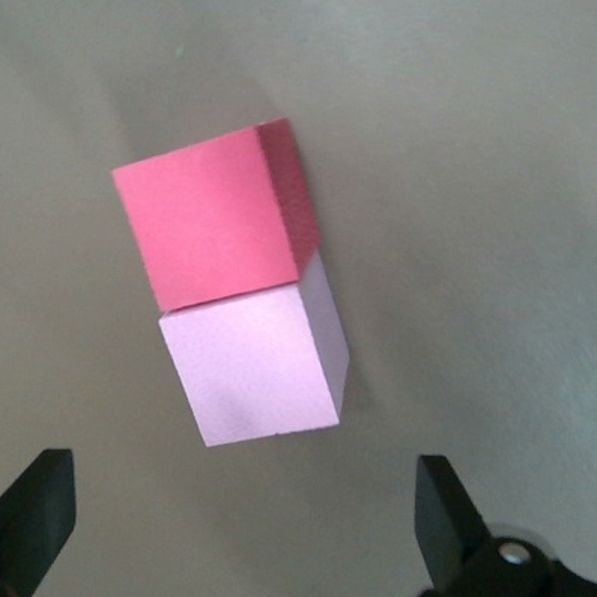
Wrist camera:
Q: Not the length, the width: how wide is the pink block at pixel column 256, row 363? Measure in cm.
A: 7.5
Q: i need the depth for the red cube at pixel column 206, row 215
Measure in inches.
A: 8.6
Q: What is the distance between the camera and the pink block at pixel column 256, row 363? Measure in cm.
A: 23.1
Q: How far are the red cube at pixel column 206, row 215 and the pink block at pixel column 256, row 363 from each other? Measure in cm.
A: 6.1
